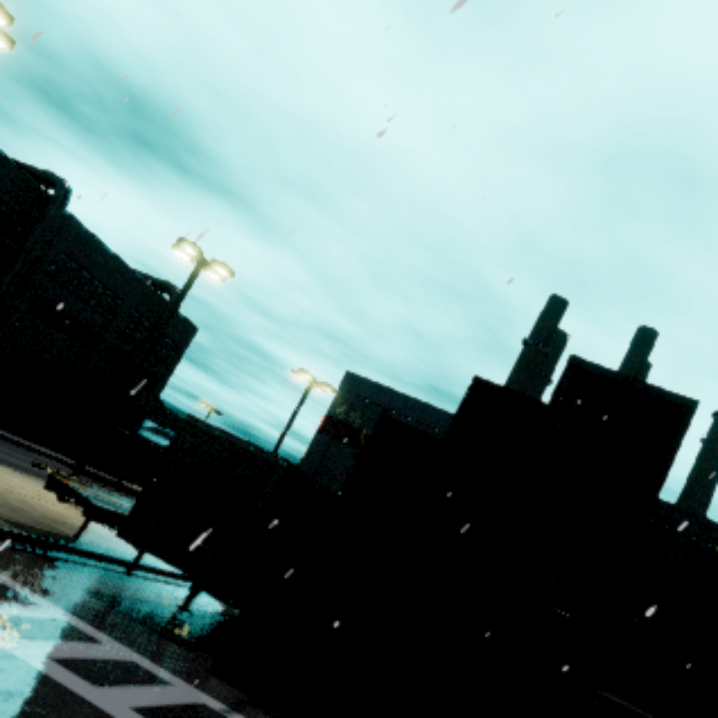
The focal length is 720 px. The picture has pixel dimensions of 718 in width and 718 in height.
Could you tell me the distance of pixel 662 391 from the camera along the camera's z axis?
12.7m

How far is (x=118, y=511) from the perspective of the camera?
1716 centimetres

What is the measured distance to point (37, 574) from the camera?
1431 centimetres

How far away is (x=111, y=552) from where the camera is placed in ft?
65.0

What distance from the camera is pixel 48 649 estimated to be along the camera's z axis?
32.6ft
